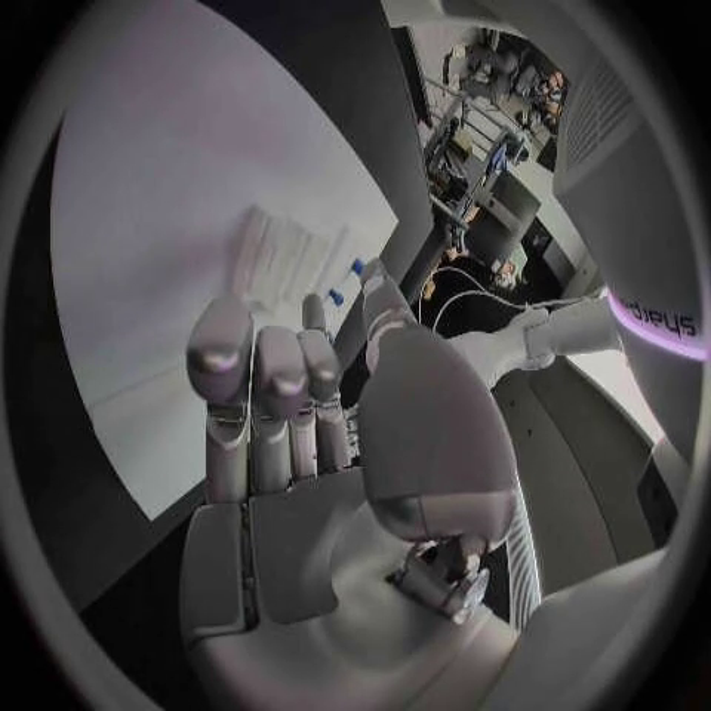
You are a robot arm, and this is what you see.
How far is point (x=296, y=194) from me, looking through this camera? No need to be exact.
Relative to the camera, point (x=296, y=194) sits at a depth of 119 millimeters.
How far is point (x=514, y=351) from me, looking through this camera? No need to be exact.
Relative to the camera, point (x=514, y=351) sits at a depth of 359 millimeters.
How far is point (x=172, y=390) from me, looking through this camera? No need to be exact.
Relative to the camera, point (x=172, y=390) sits at a depth of 115 millimeters.
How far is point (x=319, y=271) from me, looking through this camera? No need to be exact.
Relative to the camera, point (x=319, y=271) sits at a depth of 202 millimeters.
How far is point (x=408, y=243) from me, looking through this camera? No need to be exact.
Relative to the camera, point (x=408, y=243) sits at a depth of 447 millimeters.
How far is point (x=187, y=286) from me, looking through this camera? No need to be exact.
Relative to the camera, point (x=187, y=286) sits at a depth of 91 millimeters.
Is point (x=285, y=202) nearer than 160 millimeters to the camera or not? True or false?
true
